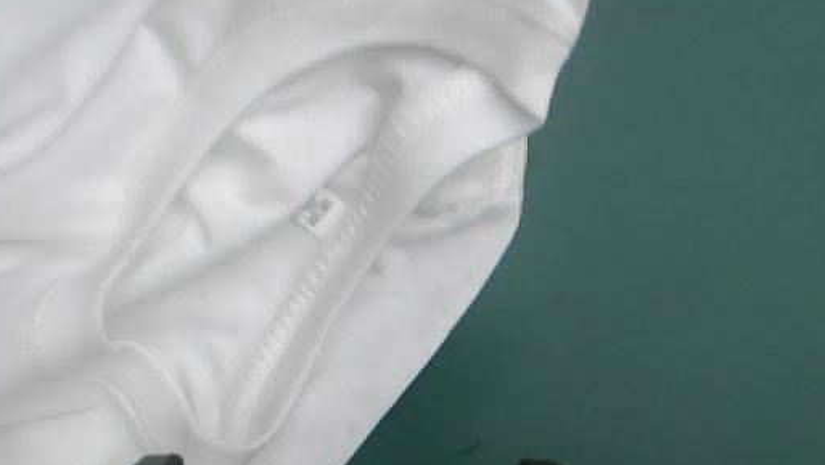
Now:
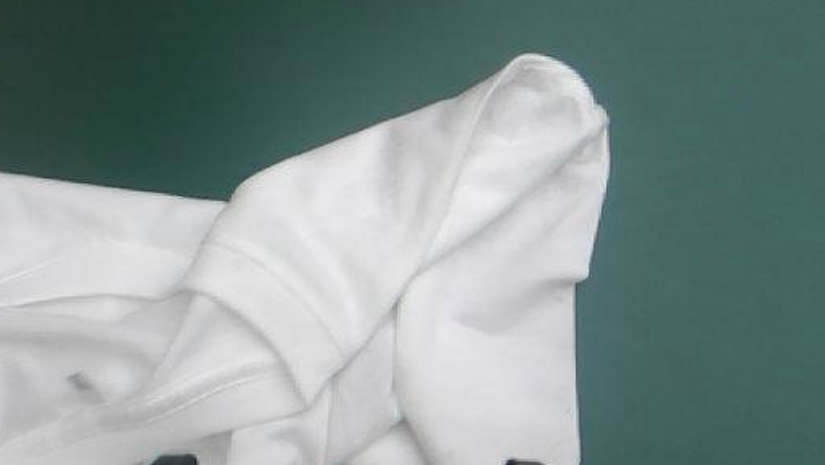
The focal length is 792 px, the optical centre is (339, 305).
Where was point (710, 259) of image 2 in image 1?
out of view
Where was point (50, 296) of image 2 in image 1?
out of view
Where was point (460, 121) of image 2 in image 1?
out of view
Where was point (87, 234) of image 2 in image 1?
out of view
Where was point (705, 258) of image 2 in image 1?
out of view
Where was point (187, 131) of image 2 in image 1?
out of view
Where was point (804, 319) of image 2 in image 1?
out of view
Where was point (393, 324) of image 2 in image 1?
out of view
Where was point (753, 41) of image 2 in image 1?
out of view
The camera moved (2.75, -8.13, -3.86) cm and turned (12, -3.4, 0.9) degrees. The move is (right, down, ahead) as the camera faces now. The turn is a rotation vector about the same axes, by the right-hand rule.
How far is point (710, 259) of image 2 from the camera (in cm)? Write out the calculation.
In image 1: out of view, so can't triangulate
Depth by eye ≈ 31.1 cm
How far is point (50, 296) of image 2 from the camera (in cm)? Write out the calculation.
In image 1: out of view, so can't triangulate
Depth by eye ≈ 31.9 cm
